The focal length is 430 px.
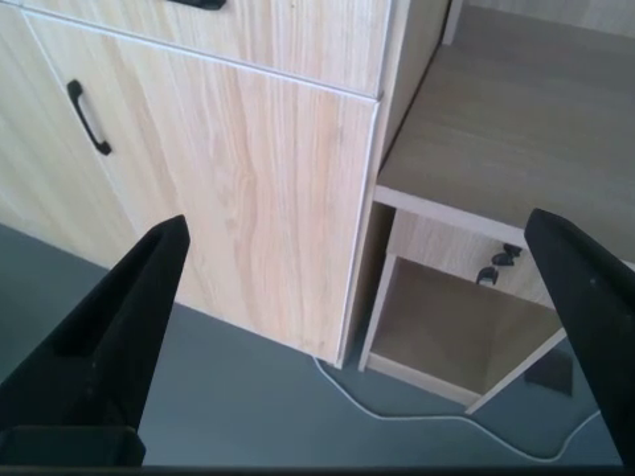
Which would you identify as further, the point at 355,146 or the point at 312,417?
the point at 312,417

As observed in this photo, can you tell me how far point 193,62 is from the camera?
0.48 metres

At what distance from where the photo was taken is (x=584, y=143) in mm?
573

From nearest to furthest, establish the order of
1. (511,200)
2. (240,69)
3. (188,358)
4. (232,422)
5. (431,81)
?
(240,69), (511,200), (431,81), (232,422), (188,358)

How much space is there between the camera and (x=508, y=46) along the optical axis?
0.70 metres

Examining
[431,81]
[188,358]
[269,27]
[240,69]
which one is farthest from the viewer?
[188,358]

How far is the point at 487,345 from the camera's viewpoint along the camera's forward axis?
1022 millimetres

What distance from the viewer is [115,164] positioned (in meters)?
0.72

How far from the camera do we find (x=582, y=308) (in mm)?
104

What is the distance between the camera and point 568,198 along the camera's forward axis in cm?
51.4

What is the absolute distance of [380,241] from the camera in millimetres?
716

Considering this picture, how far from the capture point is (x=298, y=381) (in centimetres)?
108.9

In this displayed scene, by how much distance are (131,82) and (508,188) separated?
0.48 meters

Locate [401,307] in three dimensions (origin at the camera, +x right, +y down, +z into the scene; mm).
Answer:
(203, 173, 1068)

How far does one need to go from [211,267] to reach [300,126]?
0.47 m

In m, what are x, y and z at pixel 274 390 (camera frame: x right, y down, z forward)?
(-0.110, 0.383, 1.077)

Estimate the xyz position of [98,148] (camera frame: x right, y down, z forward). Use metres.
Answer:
(-0.340, -0.137, 0.671)

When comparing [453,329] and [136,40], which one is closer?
[136,40]

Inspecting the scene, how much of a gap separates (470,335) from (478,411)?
0.20 metres

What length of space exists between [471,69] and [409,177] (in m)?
0.26

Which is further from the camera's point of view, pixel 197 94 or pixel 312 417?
pixel 312 417

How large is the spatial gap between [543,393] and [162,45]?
1124 mm

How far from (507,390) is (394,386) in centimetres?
28.2
